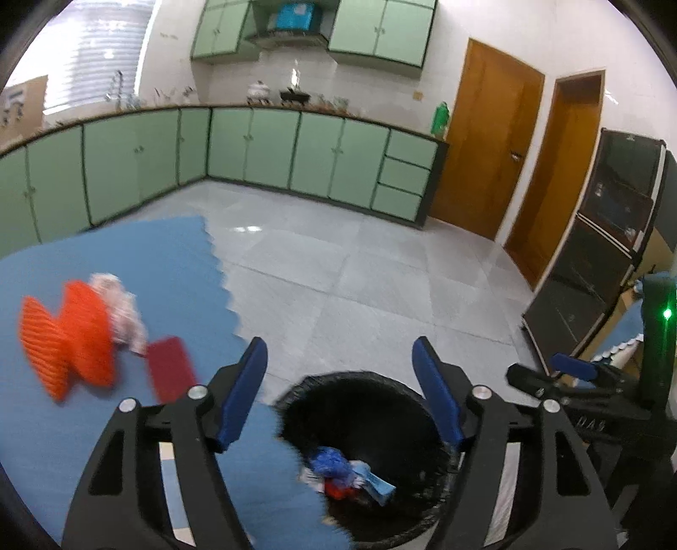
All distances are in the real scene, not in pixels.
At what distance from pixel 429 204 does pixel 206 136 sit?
2.088 metres

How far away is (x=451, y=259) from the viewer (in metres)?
1.707

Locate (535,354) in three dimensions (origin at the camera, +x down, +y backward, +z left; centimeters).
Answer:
(39.6, -101.9, -99.0)

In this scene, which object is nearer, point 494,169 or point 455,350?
point 455,350

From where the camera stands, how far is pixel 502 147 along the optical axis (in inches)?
77.29

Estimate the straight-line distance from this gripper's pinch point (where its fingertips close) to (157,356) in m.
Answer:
0.160

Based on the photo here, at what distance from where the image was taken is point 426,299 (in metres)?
1.236

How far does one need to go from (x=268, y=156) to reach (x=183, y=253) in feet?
6.507

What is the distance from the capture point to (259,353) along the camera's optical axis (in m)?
0.107

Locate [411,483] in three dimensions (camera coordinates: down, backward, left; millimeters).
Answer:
(379, -353, -128)

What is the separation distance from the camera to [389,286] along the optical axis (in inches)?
49.92

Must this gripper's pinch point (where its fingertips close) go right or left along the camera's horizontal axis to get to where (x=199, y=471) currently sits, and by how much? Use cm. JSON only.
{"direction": "left", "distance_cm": 3.5}

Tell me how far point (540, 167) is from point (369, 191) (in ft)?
5.734

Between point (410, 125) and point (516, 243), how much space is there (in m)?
1.573

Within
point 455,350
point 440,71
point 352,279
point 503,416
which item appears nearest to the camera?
point 503,416

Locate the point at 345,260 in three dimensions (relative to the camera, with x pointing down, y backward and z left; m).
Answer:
(-0.089, -1.383, -0.017)

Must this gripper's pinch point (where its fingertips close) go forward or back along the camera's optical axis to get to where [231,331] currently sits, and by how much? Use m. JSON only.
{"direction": "forward", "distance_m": 0.089}

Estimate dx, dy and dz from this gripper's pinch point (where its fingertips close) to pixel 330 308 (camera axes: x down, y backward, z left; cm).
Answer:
(9.0, -90.9, 4.5)

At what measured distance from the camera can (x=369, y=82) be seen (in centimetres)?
191.7

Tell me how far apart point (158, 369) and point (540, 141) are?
2.921m

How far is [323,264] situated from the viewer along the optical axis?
130.2 cm

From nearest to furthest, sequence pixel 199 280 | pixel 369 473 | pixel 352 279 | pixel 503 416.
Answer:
1. pixel 503 416
2. pixel 199 280
3. pixel 369 473
4. pixel 352 279

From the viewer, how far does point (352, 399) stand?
18.15 inches

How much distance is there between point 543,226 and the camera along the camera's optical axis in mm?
1851

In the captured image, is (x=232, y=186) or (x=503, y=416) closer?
(x=503, y=416)

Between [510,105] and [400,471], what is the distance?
2883 millimetres

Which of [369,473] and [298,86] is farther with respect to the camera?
[298,86]
